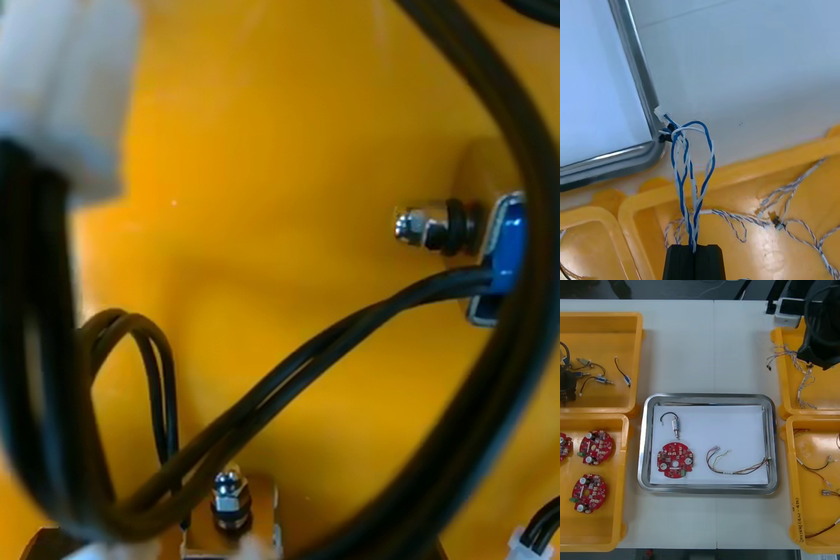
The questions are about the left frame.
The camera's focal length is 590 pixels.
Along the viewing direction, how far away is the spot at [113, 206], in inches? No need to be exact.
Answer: 3 in from the camera.
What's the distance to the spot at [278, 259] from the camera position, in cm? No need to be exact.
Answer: Around 7 cm.
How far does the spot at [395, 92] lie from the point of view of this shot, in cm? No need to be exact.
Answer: The spot at [395, 92] sits about 6 cm away.
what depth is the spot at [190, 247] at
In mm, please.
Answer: It's roughly 73 mm from the lens.
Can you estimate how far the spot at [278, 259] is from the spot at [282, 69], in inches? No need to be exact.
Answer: Around 1 in, point to point.
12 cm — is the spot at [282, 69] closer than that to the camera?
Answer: Yes.
